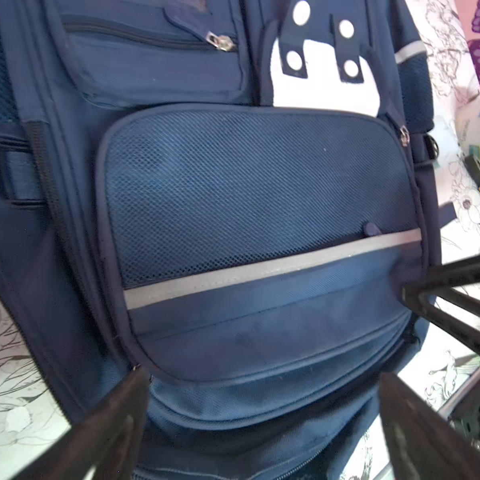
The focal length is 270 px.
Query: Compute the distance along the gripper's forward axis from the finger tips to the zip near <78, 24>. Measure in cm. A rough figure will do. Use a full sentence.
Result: Moving straight along its axis, the tool tip reaches the level of the zip near <78, 24> after 12 cm.
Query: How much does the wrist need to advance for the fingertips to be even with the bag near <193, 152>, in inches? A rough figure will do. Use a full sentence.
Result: The remaining forward travel before the fingers are even with the bag near <193, 152> is 4 in.
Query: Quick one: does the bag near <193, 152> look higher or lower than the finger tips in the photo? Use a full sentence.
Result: In the photo, the bag near <193, 152> appears higher than the finger tips.
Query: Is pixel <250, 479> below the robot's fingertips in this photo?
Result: Yes.
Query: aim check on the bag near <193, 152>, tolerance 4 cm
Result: No
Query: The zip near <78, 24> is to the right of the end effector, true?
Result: No
